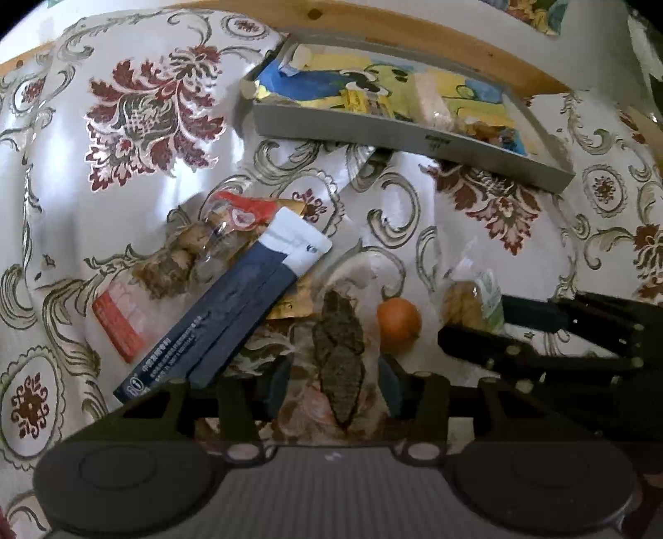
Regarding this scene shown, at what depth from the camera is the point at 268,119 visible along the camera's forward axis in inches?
9.27

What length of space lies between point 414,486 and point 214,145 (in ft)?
0.941

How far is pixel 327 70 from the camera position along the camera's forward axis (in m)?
0.337

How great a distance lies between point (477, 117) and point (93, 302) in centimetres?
45.6

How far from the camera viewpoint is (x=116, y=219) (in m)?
0.183

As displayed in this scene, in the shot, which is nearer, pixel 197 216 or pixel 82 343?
pixel 82 343

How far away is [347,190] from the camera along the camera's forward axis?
0.247 m

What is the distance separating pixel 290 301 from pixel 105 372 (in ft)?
0.417

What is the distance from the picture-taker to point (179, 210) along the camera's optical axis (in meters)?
0.212

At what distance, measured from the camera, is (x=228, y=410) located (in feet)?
0.252

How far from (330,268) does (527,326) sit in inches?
5.33

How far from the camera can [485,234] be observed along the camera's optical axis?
0.241 metres

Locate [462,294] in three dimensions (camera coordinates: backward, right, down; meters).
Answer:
(-0.149, 0.066, 0.003)

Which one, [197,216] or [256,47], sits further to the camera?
[256,47]

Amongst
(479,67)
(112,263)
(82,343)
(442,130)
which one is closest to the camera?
(82,343)

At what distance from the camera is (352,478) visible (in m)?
0.050

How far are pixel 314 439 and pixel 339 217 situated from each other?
154mm

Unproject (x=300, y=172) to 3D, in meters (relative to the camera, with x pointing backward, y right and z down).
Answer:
(-0.248, -0.029, -0.098)

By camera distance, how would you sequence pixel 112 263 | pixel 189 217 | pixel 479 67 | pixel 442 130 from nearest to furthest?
pixel 112 263
pixel 189 217
pixel 442 130
pixel 479 67

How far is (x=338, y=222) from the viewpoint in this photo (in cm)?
22.2

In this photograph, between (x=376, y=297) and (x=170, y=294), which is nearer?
(x=170, y=294)

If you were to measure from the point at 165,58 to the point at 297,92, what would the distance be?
154 mm

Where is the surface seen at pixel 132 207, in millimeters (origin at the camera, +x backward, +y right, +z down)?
(-191, -154, -61)
